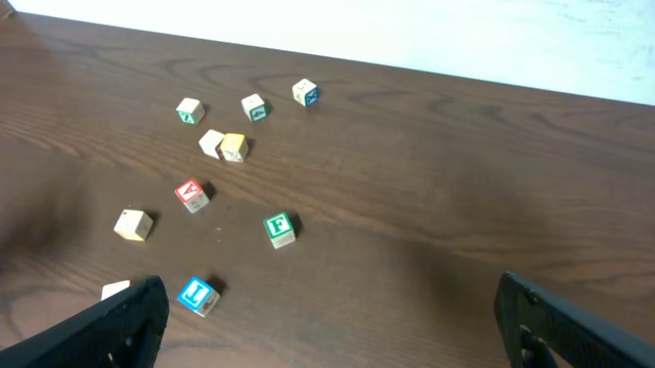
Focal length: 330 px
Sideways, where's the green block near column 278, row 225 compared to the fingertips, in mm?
59 millimetres to the left.
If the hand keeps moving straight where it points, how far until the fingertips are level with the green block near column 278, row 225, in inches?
11.2 inches.
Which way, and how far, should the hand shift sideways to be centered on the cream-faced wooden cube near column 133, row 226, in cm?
24.8 centimetres to the left.
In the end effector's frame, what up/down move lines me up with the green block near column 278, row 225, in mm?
150 millimetres down.
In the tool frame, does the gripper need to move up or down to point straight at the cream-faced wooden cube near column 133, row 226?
Down.
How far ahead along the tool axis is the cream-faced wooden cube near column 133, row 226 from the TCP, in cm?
29.1 centimetres.
